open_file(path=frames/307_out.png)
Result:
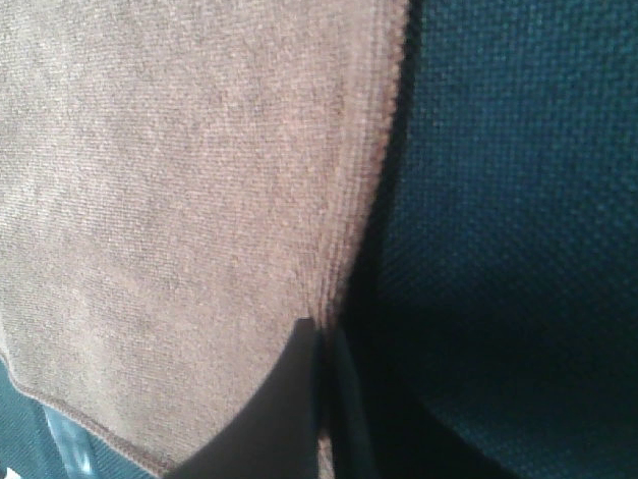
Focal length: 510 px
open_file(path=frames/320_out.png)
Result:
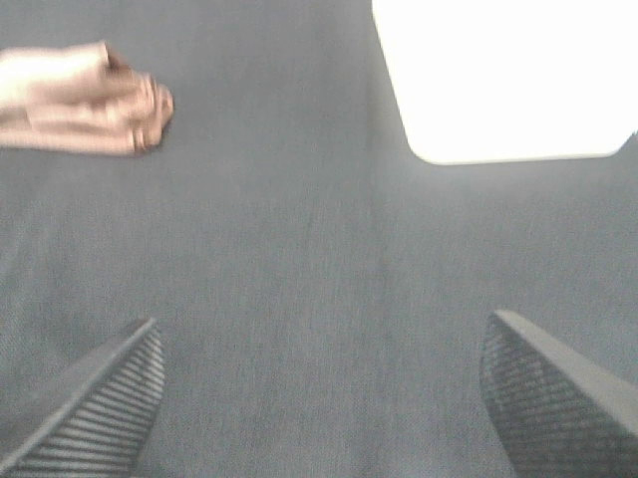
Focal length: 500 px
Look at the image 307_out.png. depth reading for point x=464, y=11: 8.4 cm
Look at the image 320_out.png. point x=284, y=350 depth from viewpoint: 34.9 cm
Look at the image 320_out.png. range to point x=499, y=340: 11.0 cm
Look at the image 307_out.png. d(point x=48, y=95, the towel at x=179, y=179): 5.6 cm
